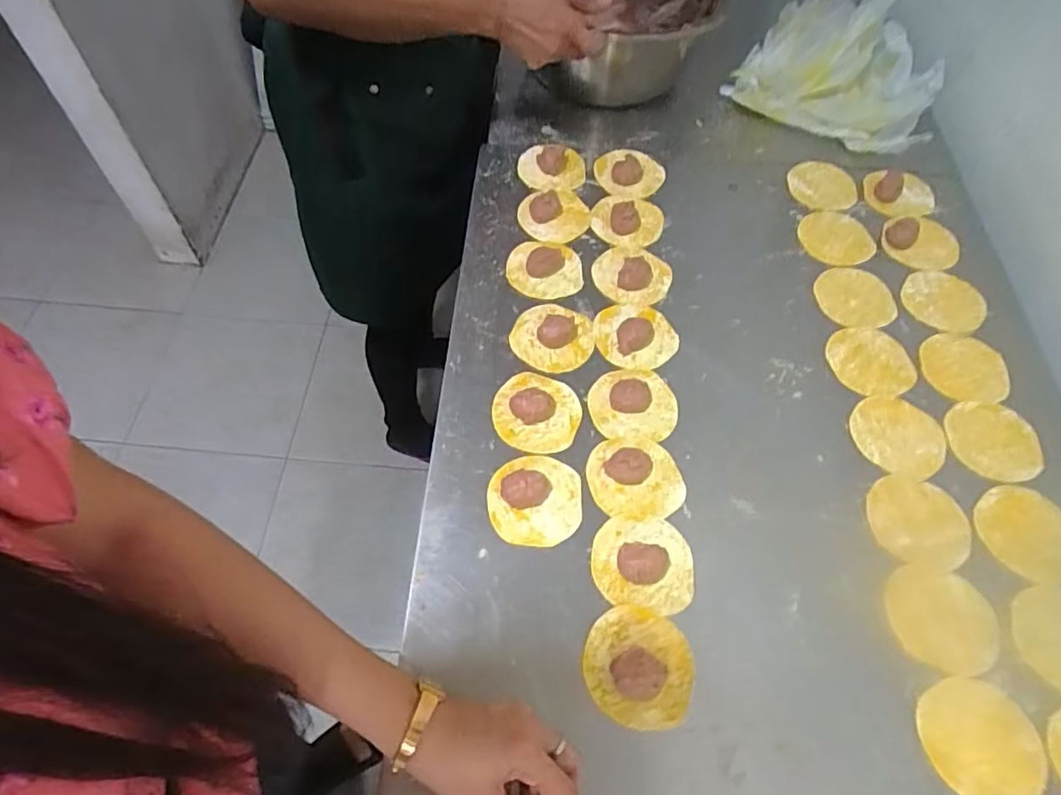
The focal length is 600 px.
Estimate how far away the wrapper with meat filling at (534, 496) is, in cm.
51.3
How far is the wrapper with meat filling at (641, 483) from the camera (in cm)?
52.6
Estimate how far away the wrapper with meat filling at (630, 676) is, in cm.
44.7
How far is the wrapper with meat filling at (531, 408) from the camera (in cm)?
56.2
